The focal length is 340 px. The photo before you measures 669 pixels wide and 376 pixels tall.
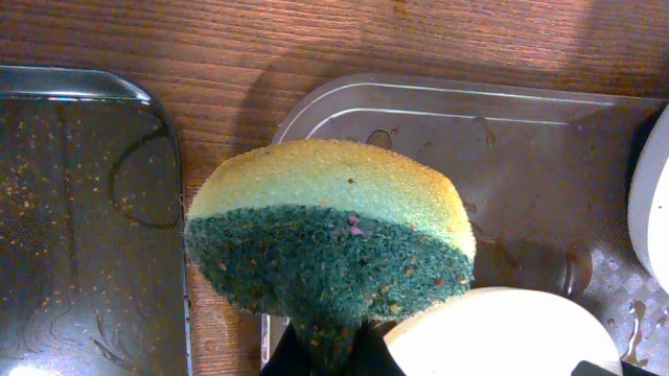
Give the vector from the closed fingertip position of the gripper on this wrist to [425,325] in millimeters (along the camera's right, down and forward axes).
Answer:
(51, 42, 92)

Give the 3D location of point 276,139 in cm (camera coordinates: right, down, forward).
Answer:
(-2.8, -2.3, 16.0)

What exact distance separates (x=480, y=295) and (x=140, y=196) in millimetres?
184

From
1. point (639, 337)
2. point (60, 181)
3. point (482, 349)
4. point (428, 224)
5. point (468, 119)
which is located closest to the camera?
point (428, 224)

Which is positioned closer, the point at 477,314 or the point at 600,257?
the point at 477,314

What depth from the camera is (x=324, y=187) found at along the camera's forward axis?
0.072 m

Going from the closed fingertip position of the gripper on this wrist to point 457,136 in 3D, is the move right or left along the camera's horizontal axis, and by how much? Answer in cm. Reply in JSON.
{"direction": "right", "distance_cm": 6.5}

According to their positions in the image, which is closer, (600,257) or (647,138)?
(647,138)

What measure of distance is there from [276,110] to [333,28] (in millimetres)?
47

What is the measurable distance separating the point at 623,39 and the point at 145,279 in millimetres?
285

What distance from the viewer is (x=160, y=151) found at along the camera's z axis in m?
0.153

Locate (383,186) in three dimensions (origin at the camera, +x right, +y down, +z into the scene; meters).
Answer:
(0.010, 0.000, 0.074)

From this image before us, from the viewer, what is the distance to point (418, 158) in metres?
0.177

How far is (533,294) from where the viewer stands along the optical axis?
193 mm

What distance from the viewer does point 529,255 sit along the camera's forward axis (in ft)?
0.667

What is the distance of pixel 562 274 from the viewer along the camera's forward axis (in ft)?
0.693

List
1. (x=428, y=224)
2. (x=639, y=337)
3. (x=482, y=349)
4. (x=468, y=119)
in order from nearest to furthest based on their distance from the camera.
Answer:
(x=428, y=224)
(x=468, y=119)
(x=482, y=349)
(x=639, y=337)

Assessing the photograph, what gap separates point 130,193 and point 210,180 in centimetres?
9.8

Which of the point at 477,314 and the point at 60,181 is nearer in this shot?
the point at 60,181

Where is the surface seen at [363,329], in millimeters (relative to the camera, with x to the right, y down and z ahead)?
(6, 31, 74)

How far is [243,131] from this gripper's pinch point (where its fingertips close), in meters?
0.098

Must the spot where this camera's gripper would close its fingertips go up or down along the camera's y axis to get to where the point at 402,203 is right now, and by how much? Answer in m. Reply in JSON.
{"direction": "up", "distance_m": 0.031}

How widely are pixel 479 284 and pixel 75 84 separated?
0.226 meters

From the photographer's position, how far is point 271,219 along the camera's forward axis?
0.231 feet

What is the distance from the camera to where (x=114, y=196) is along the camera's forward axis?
0.153m

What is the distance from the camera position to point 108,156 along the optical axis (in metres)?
0.149
